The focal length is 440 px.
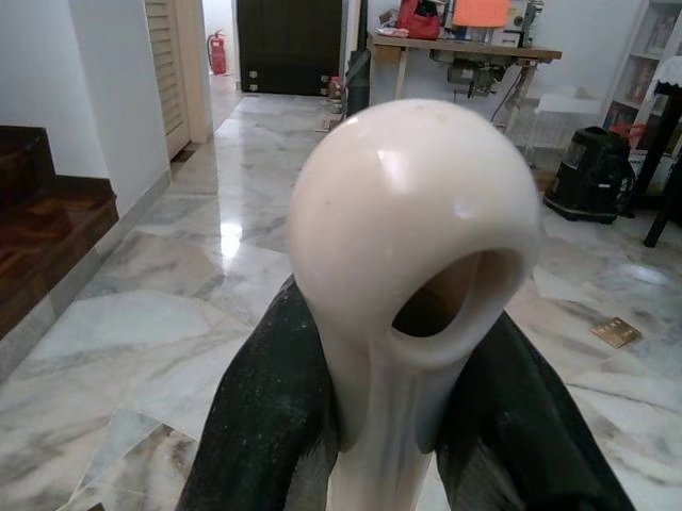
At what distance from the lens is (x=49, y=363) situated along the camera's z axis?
1.122 meters

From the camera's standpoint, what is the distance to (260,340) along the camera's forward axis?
7.1cm

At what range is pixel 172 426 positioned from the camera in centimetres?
99.0

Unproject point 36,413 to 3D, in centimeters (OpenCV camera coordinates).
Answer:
(-71.1, 36.7, 99.6)

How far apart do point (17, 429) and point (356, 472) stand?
1.191m

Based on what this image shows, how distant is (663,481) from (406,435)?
1205mm

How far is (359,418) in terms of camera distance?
6.8 cm

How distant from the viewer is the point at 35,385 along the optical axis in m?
1.061

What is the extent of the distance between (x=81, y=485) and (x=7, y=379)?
0.394m

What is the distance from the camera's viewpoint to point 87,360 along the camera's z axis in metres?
1.138

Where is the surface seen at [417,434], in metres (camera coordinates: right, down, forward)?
(0.012, 0.031, 0.074)

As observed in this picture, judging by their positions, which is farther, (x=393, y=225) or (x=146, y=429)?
(x=146, y=429)

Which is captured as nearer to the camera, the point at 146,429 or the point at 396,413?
the point at 396,413

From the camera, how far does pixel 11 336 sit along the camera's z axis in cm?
108.3

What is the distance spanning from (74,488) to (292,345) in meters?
1.068

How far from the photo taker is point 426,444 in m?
0.081

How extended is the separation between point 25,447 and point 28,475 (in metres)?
0.071

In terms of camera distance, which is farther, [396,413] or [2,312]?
[2,312]

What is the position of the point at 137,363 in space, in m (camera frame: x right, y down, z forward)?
(-0.547, 0.288, 1.141)

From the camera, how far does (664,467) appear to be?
976 millimetres

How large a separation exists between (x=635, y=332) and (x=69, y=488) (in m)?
1.582
